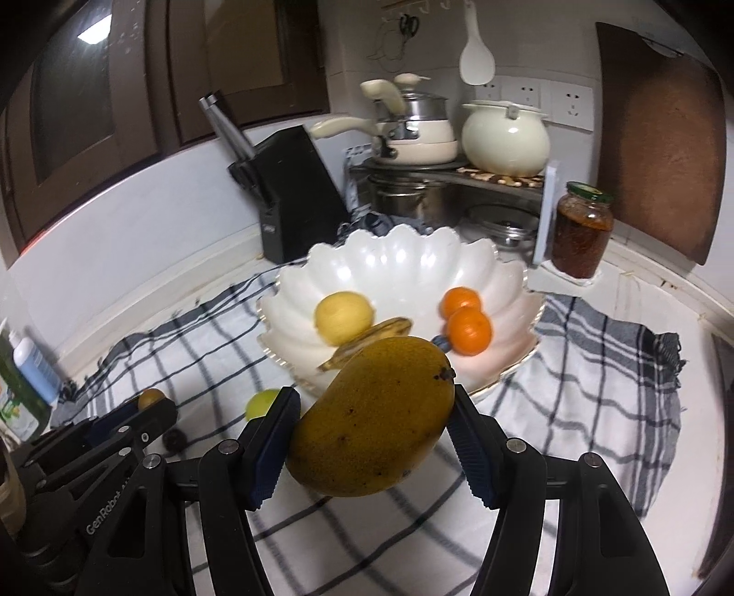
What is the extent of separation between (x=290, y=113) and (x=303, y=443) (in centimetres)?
65.6

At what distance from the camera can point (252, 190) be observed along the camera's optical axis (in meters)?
0.395

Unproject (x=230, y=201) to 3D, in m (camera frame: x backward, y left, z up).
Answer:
(-0.448, 0.261, 0.210)

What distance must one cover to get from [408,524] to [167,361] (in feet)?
1.154

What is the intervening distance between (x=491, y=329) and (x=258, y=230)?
0.458 metres

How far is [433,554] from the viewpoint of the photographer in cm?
14.1

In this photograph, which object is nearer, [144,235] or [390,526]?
[390,526]

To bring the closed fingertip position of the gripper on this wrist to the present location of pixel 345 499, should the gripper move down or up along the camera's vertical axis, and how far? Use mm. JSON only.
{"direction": "down", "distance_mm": 104}

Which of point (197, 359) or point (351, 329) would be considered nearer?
point (351, 329)

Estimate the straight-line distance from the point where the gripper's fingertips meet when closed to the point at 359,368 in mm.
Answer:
32

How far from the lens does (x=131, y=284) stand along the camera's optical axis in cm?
36.9

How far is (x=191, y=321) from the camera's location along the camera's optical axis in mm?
372

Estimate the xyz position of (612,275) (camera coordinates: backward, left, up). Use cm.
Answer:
(-37.7, -44.4, 7.2)

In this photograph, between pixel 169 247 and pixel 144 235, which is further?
pixel 169 247

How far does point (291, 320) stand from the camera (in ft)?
0.993

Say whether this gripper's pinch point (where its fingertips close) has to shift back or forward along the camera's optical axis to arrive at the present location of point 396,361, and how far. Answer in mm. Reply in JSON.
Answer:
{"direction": "back", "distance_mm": 28}

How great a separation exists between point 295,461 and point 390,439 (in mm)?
34

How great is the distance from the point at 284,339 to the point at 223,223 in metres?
0.330

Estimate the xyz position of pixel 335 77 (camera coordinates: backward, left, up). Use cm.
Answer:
(-47.9, 8.3, 54.8)

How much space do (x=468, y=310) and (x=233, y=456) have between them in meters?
0.240

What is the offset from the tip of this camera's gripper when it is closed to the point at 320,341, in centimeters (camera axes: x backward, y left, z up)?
(-17.5, 5.6, 0.8)

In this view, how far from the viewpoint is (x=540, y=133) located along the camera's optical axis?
1.056ft

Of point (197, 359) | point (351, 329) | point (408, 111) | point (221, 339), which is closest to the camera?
point (351, 329)

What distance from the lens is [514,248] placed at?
1.501 feet

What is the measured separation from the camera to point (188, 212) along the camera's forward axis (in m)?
0.400

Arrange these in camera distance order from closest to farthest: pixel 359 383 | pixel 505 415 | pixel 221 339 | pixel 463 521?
1. pixel 359 383
2. pixel 463 521
3. pixel 505 415
4. pixel 221 339

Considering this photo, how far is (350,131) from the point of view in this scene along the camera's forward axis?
0.498m
